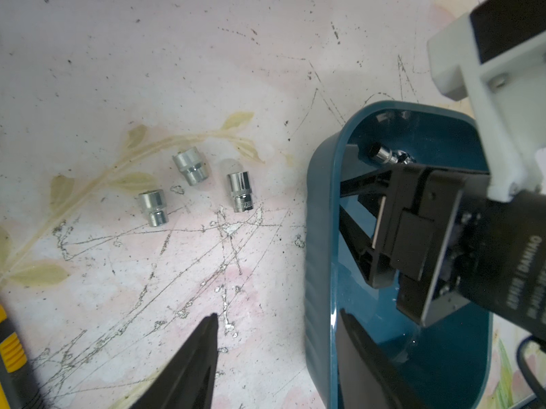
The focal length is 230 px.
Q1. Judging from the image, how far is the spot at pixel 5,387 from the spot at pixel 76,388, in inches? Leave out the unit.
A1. 1.5

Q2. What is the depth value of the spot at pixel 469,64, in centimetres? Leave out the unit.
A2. 10.7

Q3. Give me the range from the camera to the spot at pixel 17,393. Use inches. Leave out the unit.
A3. 5.6

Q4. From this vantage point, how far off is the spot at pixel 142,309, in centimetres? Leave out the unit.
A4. 17.5

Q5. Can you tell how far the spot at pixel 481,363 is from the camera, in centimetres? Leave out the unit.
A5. 20.3

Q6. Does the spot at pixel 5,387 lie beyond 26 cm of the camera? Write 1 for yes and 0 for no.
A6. 0

